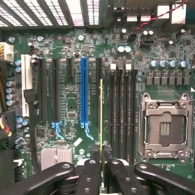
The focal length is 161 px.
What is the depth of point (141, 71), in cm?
22.8
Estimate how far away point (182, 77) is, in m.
0.22
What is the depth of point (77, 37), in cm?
22.8
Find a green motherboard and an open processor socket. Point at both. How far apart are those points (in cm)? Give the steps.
Green motherboard: at (69, 122), depth ≈ 23.6 cm
Open processor socket: at (164, 129), depth ≈ 23.1 cm
Offset across the image ≈ 13.8 cm
Depth offset = 23.6 − 23.1 = 0.5 cm
Total distance = √(offset across the image² + depth offset²) = √(13.8² + 0.5²) = 13.8 cm
